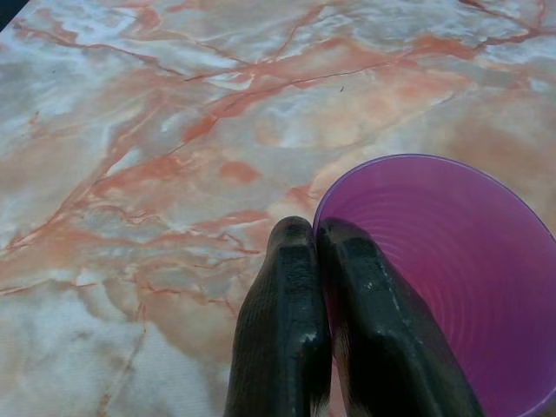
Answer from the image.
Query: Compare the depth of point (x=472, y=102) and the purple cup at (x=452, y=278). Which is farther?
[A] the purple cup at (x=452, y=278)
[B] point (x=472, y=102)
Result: B
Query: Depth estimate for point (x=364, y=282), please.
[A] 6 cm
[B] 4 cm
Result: A
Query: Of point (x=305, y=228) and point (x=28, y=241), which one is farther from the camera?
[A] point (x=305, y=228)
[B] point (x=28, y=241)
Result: B
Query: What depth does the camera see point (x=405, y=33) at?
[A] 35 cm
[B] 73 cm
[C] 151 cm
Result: A
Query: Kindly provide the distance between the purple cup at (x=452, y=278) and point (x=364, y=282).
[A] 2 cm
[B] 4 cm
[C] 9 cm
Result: C
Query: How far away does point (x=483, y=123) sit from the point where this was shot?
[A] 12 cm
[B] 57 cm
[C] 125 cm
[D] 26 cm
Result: D
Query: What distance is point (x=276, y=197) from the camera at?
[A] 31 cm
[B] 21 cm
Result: B
